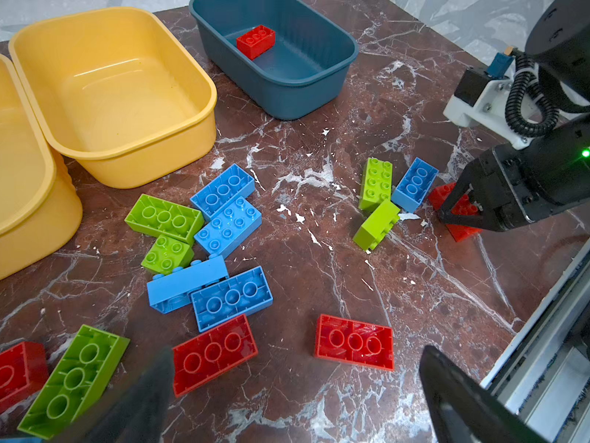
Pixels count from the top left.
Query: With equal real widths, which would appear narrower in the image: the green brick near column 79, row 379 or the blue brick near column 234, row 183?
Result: the blue brick
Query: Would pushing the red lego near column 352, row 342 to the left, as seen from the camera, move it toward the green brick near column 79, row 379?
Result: yes
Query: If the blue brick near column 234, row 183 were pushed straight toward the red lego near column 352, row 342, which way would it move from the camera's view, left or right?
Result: right
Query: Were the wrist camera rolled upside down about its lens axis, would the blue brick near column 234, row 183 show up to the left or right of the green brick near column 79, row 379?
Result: left
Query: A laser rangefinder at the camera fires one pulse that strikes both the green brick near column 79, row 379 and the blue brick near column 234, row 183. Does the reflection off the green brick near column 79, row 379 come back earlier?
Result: yes
